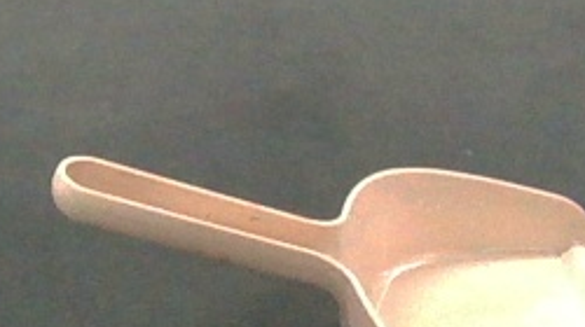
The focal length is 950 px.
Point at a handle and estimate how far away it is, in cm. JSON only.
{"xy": [101, 195], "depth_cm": 36.8}
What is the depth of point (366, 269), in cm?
45.1
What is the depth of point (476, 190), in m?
0.501
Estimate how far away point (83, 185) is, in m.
0.387
